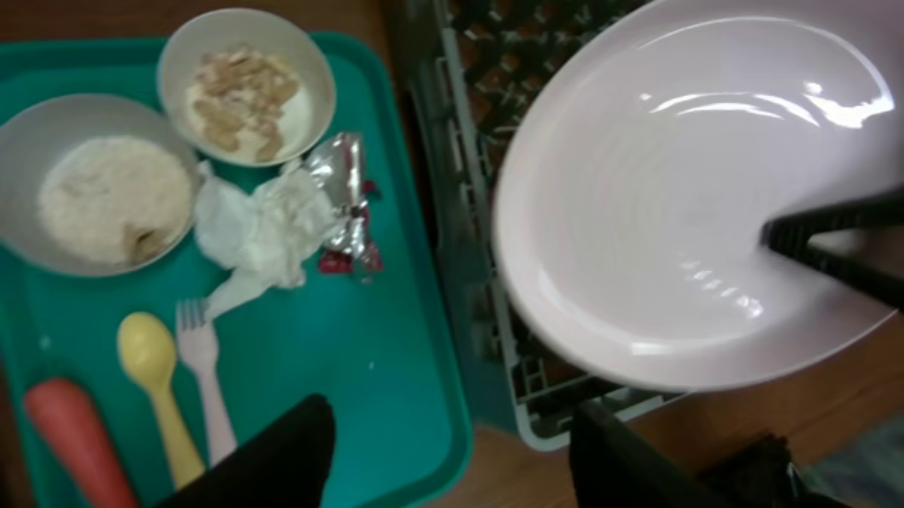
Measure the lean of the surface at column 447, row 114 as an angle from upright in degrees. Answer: 3
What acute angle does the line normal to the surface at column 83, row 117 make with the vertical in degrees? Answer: 67
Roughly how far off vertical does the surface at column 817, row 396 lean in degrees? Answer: 90
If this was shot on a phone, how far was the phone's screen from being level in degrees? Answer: 24
